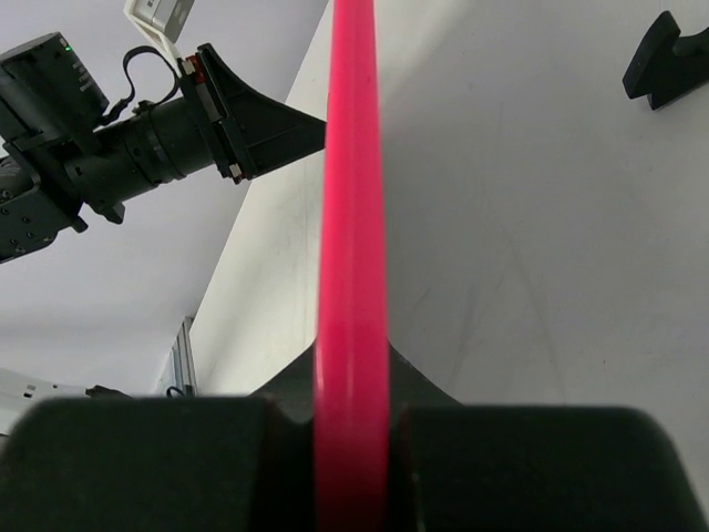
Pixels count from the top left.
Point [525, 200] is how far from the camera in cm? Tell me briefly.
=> It's about 24.1 cm away.
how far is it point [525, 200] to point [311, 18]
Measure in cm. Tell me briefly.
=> Best guess: 66.4 cm.
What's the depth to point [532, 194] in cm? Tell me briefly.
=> It's about 23.8 cm away.
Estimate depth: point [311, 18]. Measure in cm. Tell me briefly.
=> Somewhere near 74.3 cm.
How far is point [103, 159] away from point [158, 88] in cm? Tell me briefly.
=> Looks like 44.9 cm.
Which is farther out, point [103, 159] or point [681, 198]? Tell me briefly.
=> Point [103, 159] is further away.
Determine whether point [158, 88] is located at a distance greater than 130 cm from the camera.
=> No.
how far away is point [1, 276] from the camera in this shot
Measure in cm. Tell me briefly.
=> I'd estimate 70.5 cm.
